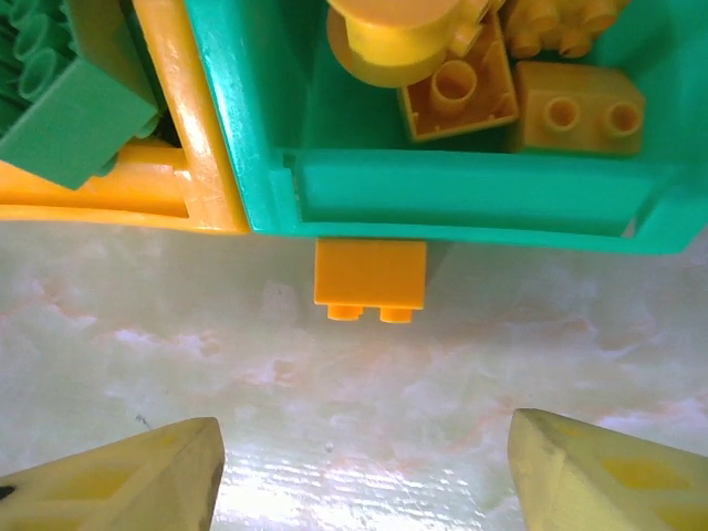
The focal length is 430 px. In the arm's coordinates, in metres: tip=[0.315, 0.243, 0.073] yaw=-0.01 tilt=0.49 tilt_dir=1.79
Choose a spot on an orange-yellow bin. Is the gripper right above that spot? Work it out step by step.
Orange-yellow bin: pixel (183, 133)
Where the gripper would land: (384, 375)
Gap right in the image ~ -0.043 m
Gap up in the image ~ 0.070 m
Image right, in the arm's axes = (cos(yaw), sin(yaw)) = (cos(-0.01), sin(-0.01)) = (1.000, -0.010)
Image up, in the arm's axes = (-sin(yaw), cos(yaw)) = (0.010, 1.000)
Move = gap right * image right + gap up * image up = -0.043 * (1.000, -0.010) + 0.070 * (0.010, 1.000) = (-0.042, 0.070) m
Target = tip + move = (0.315, 0.243) + (-0.042, 0.070) = (0.273, 0.313) m
Length of the move = sqrt((-0.042)**2 + 0.070**2) = 0.082 m
Lined up (within 0.02 m)? 0.082 >= 0.02, so no
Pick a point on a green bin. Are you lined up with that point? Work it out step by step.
Green bin: pixel (465, 188)
Where the gripper would land: (384, 375)
Gap right in the image ~ 0.025 m
Gap up in the image ~ 0.056 m
Image right, in the arm's axes = (cos(yaw), sin(yaw)) = (cos(-0.01), sin(-0.01)) = (1.000, -0.010)
Image up, in the arm's axes = (-sin(yaw), cos(yaw)) = (0.010, 1.000)
Move = gap right * image right + gap up * image up = 0.025 * (1.000, -0.010) + 0.056 * (0.010, 1.000) = (0.026, 0.056) m
Target = tip + move = (0.315, 0.243) + (0.026, 0.056) = (0.341, 0.299) m
Length of the move = sqrt(0.026**2 + 0.056**2) = 0.062 m
Lined up (within 0.02 m)? 0.062 >= 0.02, so no
